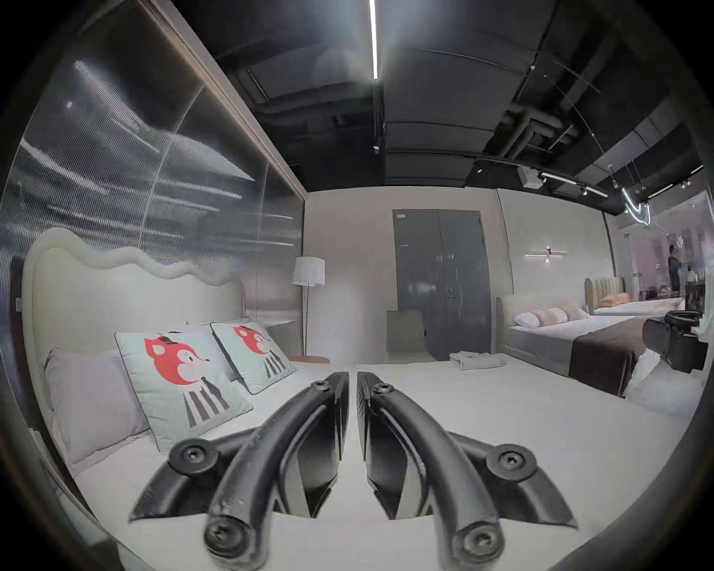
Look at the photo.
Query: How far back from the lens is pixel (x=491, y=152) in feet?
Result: 9.5 feet
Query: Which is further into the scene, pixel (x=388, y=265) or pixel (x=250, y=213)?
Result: pixel (x=388, y=265)
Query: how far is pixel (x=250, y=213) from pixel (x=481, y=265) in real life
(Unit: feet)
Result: 10.2 feet
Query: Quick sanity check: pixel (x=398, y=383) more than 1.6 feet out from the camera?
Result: yep
